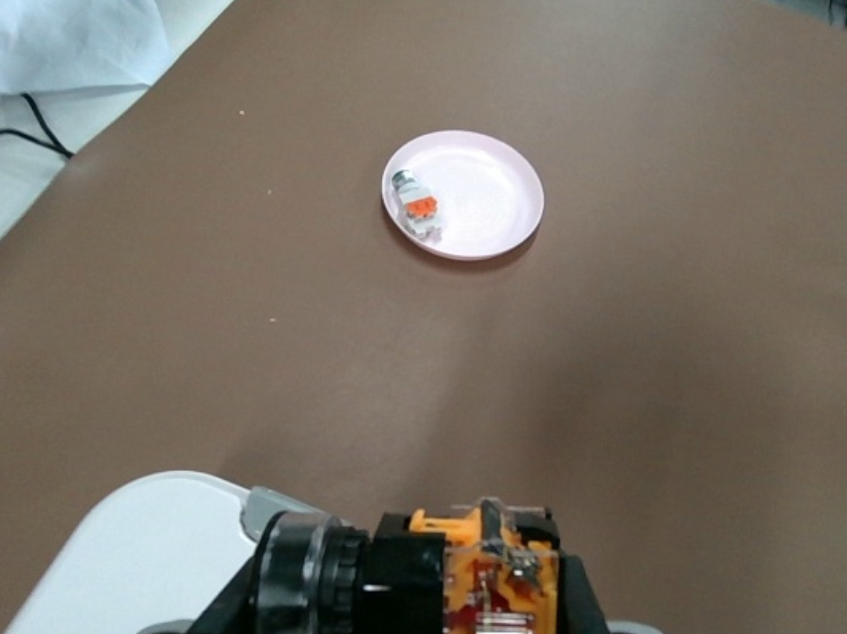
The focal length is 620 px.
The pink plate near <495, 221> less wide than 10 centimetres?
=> No.
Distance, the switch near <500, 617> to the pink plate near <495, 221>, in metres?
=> Around 0.611 metres, point to point.
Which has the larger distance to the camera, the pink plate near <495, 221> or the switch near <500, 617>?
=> The pink plate is the farther one.
